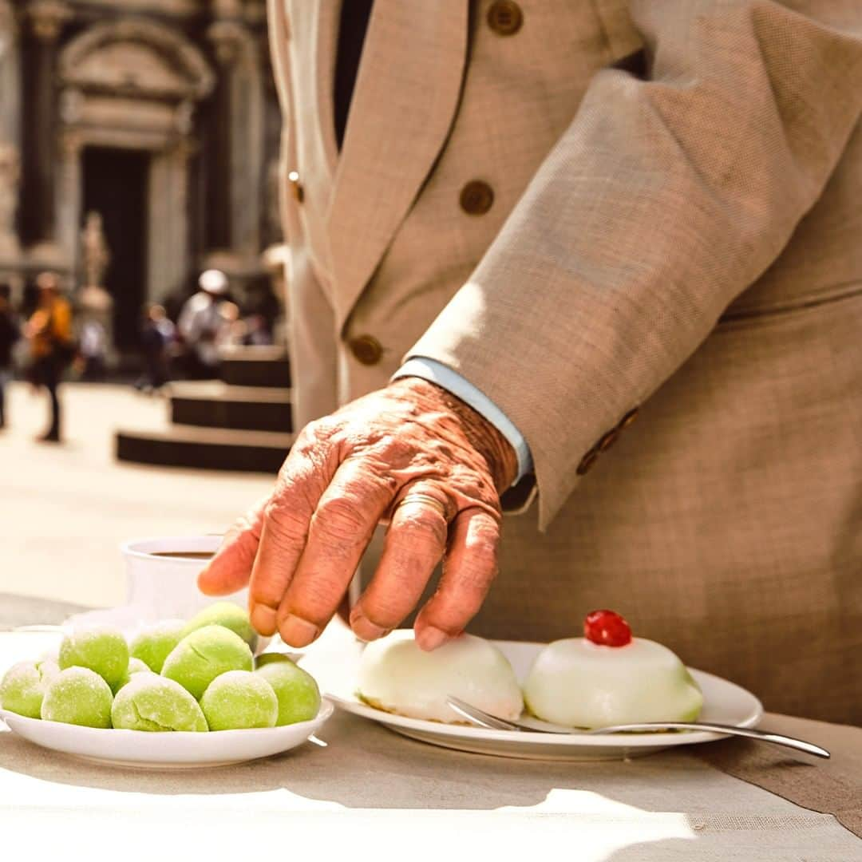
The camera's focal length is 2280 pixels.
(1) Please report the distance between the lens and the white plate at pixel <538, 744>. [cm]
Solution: about 103 centimetres
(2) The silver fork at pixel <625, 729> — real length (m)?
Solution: about 0.18 metres
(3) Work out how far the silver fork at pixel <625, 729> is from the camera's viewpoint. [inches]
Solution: about 41 inches
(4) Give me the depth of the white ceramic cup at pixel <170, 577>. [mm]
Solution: about 1153 millimetres
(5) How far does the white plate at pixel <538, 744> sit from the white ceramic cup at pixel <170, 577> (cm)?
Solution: about 23 centimetres
